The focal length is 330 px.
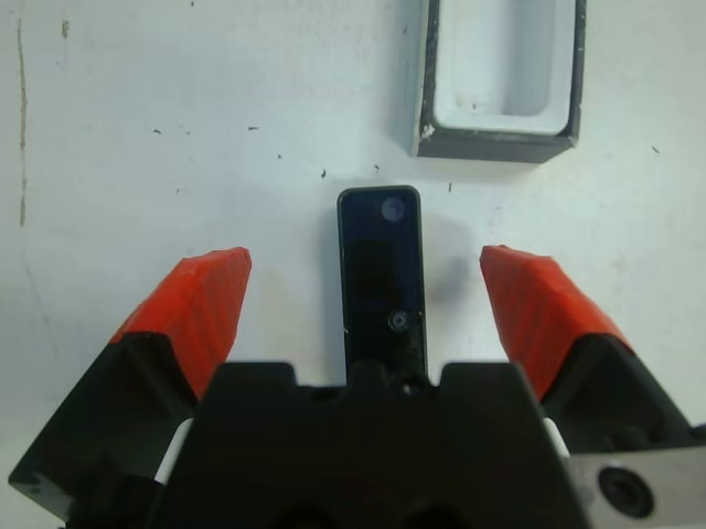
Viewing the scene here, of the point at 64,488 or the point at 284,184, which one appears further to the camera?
the point at 284,184

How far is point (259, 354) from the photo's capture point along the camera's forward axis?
0.12 metres

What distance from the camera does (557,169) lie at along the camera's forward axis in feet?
0.39

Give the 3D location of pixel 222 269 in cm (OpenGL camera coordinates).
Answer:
(-4.2, 0.5, -9.7)

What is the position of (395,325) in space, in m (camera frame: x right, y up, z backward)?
(0.010, -0.013, -0.107)

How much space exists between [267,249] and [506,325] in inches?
3.38

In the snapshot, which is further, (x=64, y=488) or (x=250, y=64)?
(x=250, y=64)

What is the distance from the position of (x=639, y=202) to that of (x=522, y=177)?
4.4cm

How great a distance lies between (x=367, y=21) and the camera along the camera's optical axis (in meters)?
0.12

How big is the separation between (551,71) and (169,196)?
0.13 m

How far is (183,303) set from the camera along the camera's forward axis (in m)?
0.08

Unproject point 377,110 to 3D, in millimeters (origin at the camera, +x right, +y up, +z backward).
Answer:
(5, 63, -118)

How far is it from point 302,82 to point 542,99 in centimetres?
8.0

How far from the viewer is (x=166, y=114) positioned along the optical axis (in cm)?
11.9

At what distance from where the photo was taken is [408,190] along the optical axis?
10.4 centimetres

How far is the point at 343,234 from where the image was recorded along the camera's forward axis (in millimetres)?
106

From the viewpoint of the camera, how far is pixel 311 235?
0.396 ft

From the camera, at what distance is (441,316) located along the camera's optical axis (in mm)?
122

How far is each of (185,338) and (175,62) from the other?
105 mm

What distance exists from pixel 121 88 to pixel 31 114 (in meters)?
0.04
